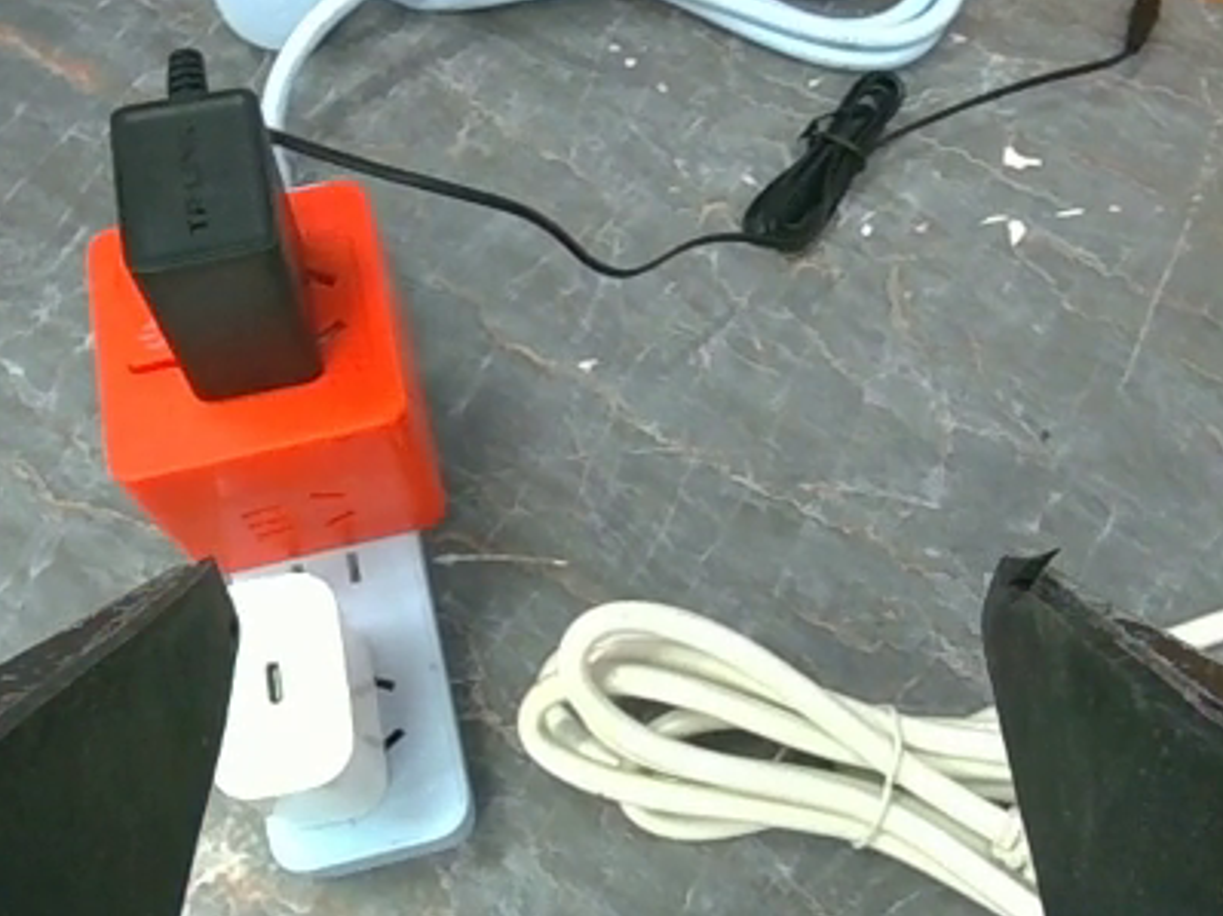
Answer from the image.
[request] If this photo were placed immediately to the left of another photo, would the black charger be closer to the join than to this photo's outer edge?
[reply] no
[request] Would the black charger be in the half of this photo touching the neighbouring image if the neighbour went on the right?
[reply] no
